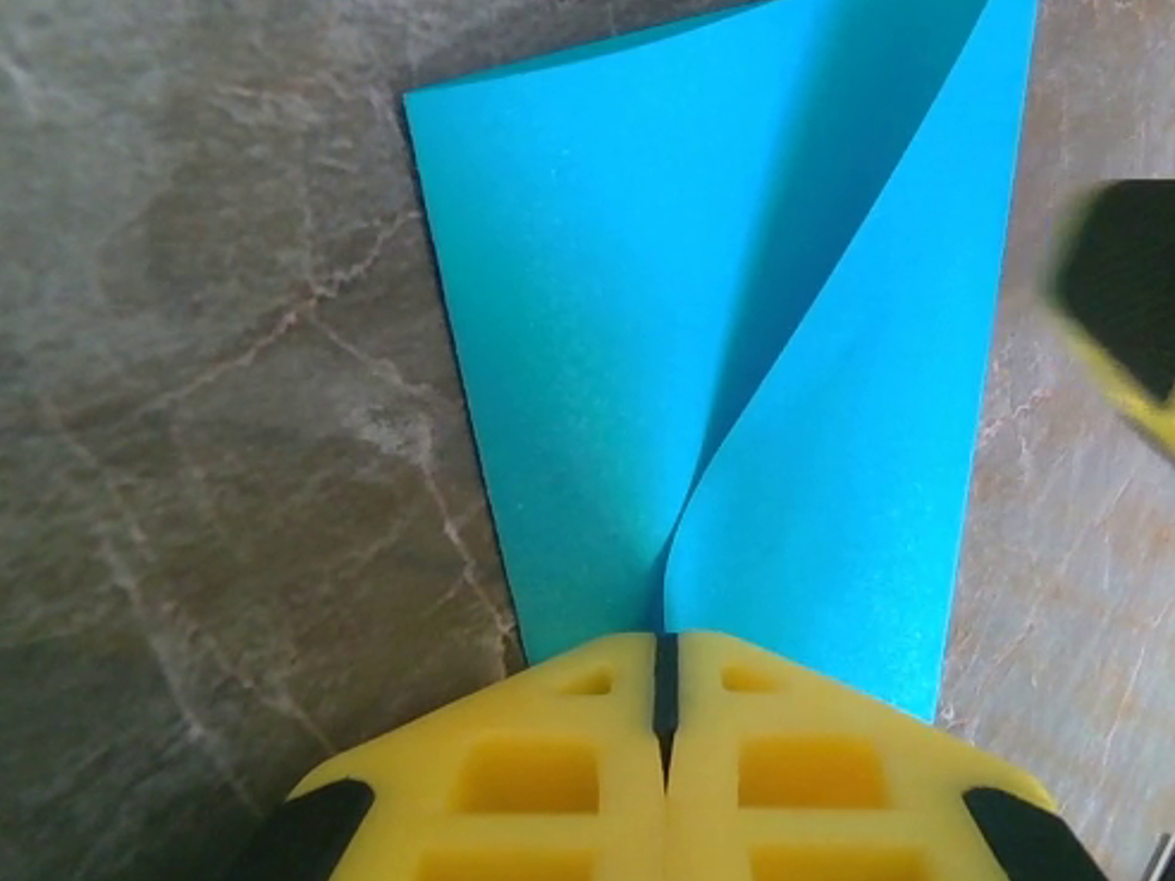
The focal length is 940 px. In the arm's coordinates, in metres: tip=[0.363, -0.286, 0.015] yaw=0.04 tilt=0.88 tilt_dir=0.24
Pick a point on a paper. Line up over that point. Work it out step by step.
Paper: pixel (691, 285)
Spot straight below the gripper: (638, 667)
Gap right in the image ≈ 0.004 m
Gap up in the image ≈ 0.041 m
Image right, in the arm's axes = (cos(yaw), sin(yaw)) = (cos(0.04), sin(0.04)) = (0.999, 0.040)
Image up, in the arm's axes = (-sin(yaw), cos(yaw)) = (-0.040, 0.999)
Move = gap right * image right + gap up * image up = 0.004 * (0.999, 0.040) + 0.041 * (-0.040, 0.999) = (0.002, 0.041) m
Goal = tip + move = (0.363, -0.286) + (0.002, 0.041) = (0.365, -0.245) m
Length of the move = sqrt(0.002^2 + 0.041^2) = 0.041 m
Lined up before the move (within 0.02 m)? 0.041 >= 0.02, so no
